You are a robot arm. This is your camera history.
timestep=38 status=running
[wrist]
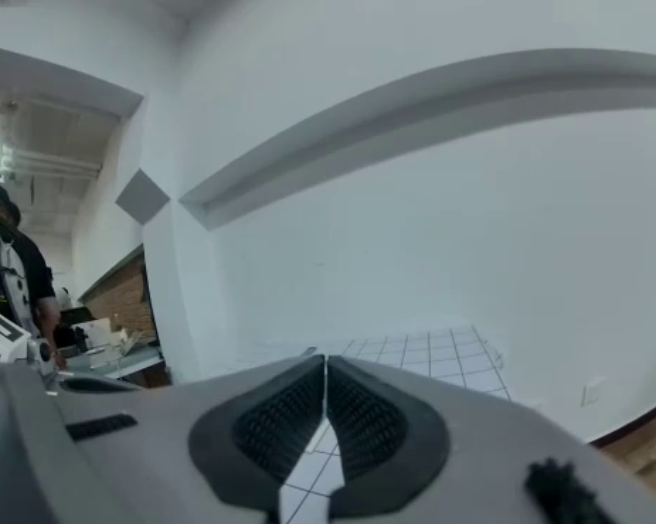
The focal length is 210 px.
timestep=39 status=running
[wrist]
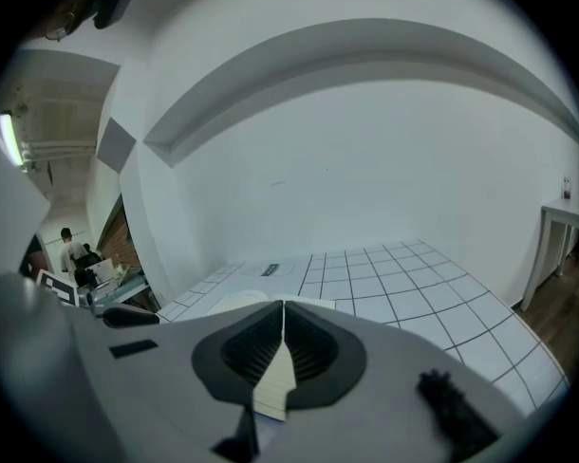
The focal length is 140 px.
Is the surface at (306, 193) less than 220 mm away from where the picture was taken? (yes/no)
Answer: no
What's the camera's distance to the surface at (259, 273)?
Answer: approx. 474 mm
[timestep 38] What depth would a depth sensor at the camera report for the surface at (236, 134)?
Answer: approx. 680 mm
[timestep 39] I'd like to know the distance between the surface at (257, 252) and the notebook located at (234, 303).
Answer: approx. 282 mm
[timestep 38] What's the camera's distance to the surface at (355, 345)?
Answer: approx. 677 mm
